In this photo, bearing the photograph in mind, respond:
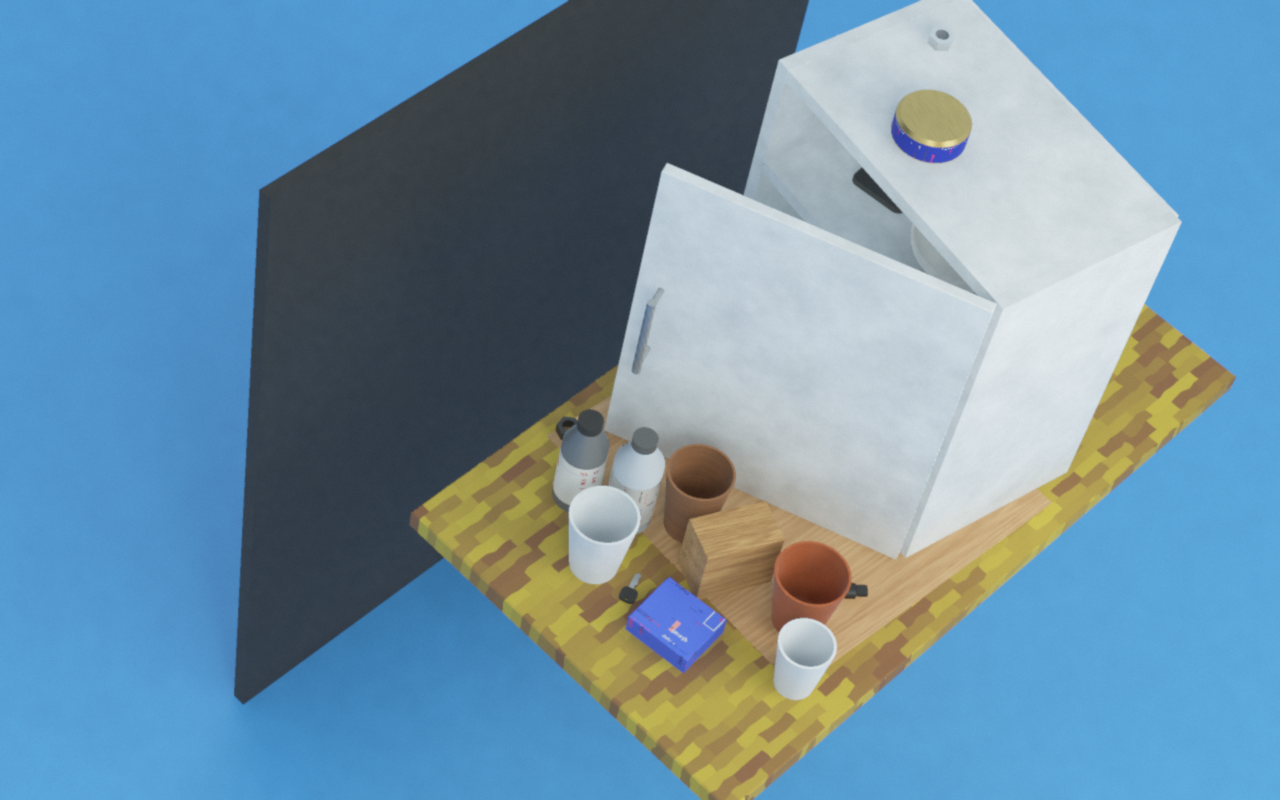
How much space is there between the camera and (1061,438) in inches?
129.31

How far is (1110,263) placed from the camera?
2977 mm

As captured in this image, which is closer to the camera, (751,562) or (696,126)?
(751,562)

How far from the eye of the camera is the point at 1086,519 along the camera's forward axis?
4.301m

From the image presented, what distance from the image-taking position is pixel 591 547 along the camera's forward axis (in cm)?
311.0

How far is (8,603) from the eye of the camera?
3936 millimetres

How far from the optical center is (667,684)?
311.8cm

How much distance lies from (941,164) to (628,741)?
1.245m

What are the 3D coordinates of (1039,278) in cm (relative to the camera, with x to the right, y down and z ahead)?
(42.4, -12.9, 292.9)

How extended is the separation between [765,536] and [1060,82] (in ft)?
6.438

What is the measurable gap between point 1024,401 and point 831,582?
302 mm

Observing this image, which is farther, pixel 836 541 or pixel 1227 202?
pixel 1227 202

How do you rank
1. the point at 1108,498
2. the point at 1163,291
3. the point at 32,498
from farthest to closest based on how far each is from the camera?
the point at 1163,291
the point at 1108,498
the point at 32,498

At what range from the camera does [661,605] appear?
10.325ft

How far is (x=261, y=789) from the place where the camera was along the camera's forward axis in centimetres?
381.6

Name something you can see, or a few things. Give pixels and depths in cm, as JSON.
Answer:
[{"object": "cup", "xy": [802, 657], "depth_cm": 314.1}, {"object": "bottle", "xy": [639, 472], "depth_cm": 314.3}]

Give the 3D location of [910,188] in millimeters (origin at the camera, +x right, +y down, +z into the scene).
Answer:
(292, -228, 2982)

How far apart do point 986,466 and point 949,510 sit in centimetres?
7.4
